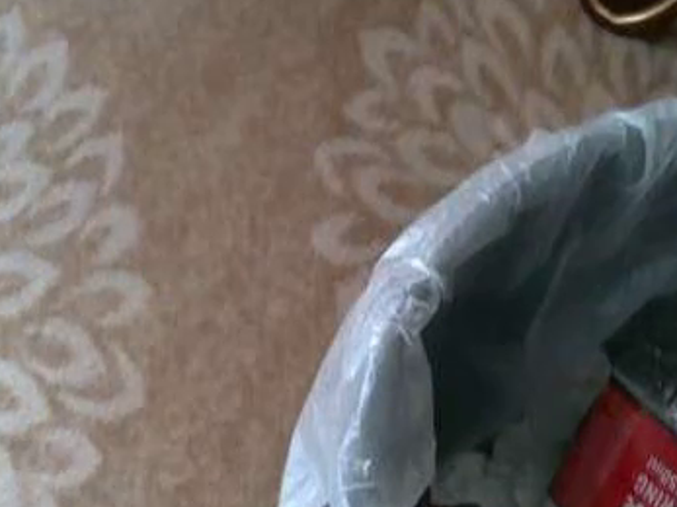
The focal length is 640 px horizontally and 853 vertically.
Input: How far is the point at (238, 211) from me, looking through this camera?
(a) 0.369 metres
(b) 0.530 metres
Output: (b)
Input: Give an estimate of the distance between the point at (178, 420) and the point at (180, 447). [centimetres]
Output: 1.6 centimetres
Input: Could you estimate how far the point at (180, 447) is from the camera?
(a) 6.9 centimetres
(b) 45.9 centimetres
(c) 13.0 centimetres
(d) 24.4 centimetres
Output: (b)
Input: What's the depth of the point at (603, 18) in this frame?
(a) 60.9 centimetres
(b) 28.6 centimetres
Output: (a)
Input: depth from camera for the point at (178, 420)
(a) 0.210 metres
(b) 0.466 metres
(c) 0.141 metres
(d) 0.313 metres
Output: (b)
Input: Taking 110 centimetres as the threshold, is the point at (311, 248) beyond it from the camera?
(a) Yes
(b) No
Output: (b)
